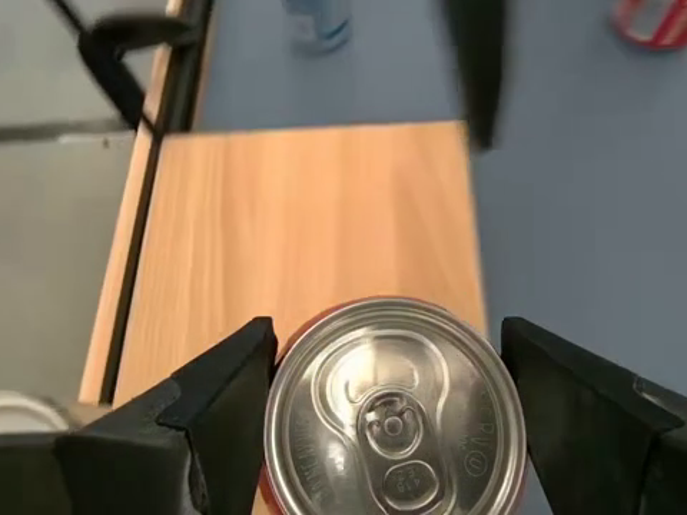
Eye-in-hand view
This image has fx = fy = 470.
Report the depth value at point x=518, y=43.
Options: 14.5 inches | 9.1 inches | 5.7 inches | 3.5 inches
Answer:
14.5 inches
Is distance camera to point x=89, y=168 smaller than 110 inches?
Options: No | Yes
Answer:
Yes
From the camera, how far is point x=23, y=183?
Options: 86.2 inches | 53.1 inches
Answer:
53.1 inches
